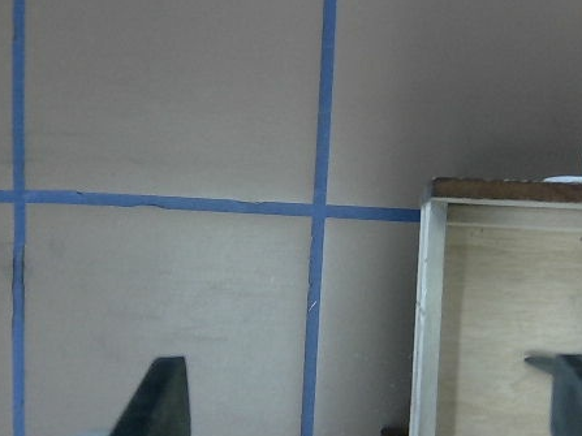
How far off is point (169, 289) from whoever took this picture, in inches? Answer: 19.1
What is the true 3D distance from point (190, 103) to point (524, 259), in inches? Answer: 10.5
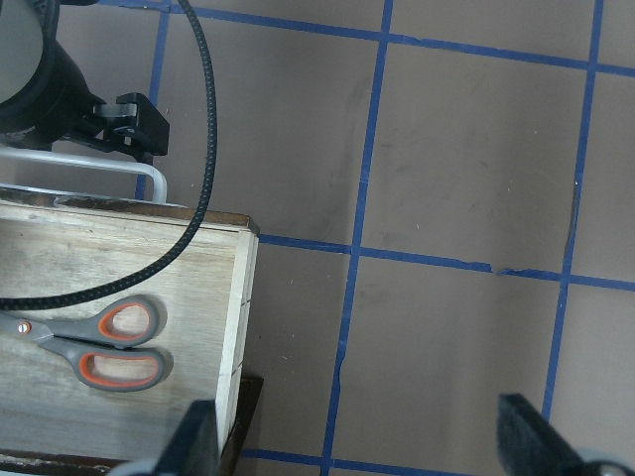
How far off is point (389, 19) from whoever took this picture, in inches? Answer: 20.0
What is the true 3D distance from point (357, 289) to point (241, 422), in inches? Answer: 7.6
